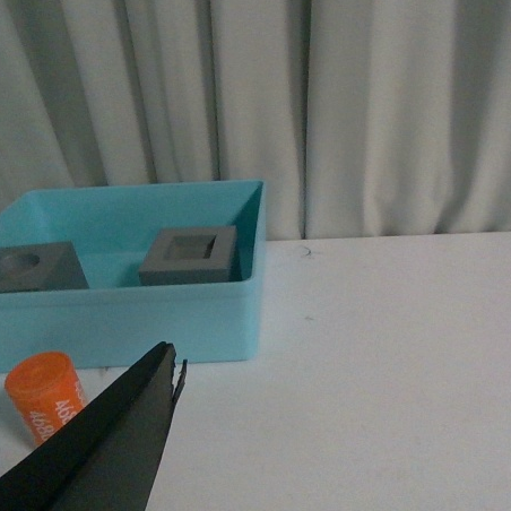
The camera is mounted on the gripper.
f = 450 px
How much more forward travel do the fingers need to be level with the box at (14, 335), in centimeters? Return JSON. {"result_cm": 23.9}
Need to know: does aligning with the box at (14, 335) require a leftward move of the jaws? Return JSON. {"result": true}
